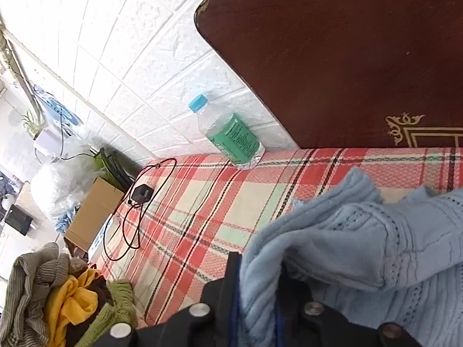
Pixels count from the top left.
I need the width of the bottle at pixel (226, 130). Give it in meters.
0.062 m

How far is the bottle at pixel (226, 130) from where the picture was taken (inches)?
15.9 in

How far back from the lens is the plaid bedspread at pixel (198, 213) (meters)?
0.474 m

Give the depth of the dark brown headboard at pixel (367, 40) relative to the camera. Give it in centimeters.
17.4 cm

